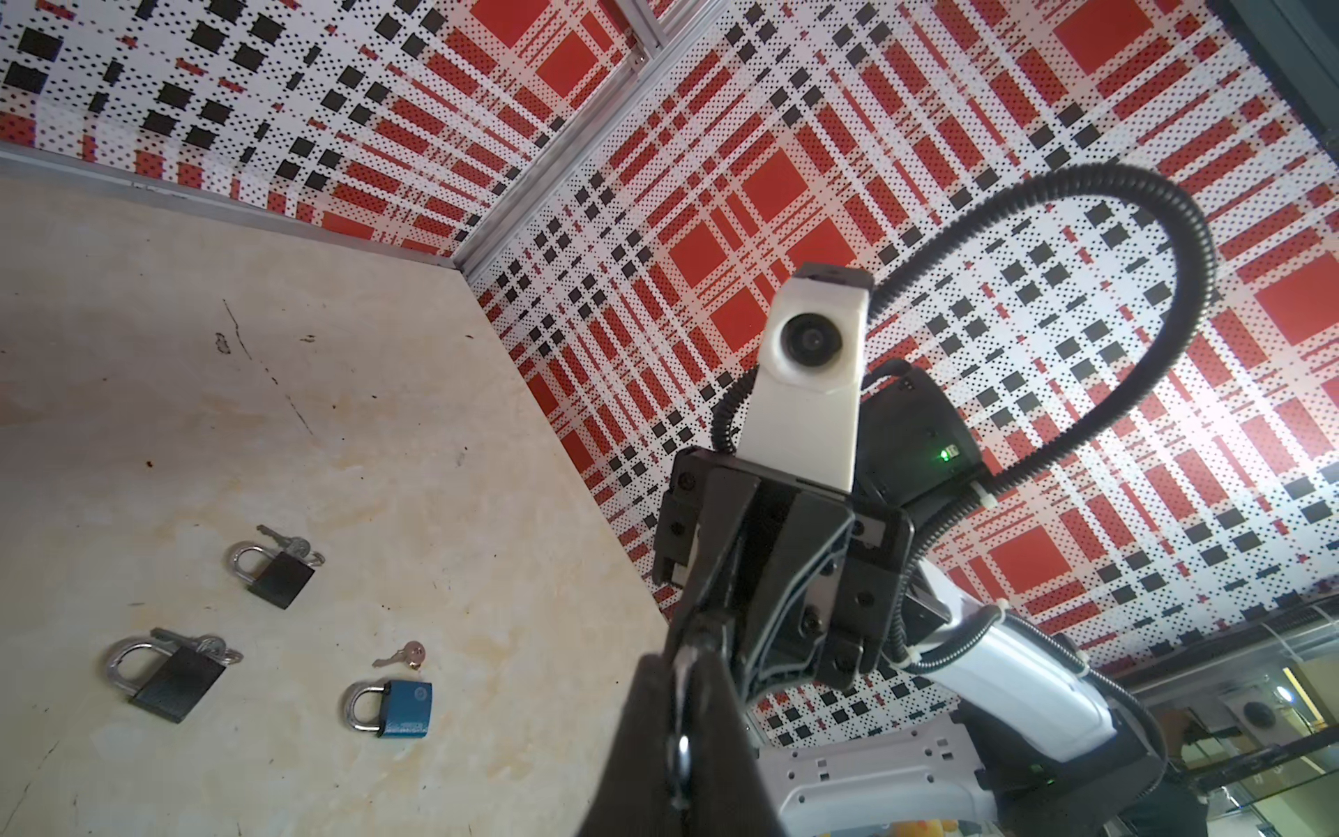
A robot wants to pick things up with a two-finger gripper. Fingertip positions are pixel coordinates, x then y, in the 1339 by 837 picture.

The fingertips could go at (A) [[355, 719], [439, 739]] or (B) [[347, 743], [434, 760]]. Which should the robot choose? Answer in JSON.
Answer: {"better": "A", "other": "slips"}

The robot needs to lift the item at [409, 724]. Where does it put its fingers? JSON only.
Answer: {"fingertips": [[364, 712], [435, 711]]}

